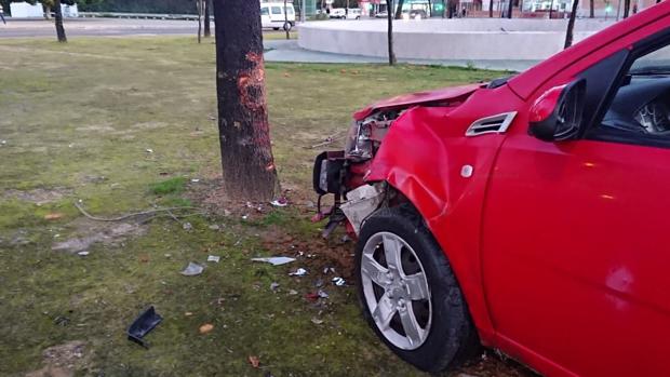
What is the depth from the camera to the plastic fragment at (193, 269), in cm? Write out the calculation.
Edges: (181, 271), (203, 271)
Real size across the view ≈ 14.2 cm
Size in the image = 203 - 181 = 22 px
Focal length ≈ 620 px
Depth = focal length · real size / size in the image = 620 · 14.2 / 22 = 400.2 cm
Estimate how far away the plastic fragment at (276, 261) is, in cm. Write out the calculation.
Edges: (252, 260), (295, 259)
Real size across the view ≈ 30.0 cm
Size in the image = √((295 - 252)² + (260 - 259)²) = 43 px
Depth = focal length · real size / size in the image = 620 · 30.0 / 43 = 432.6 cm
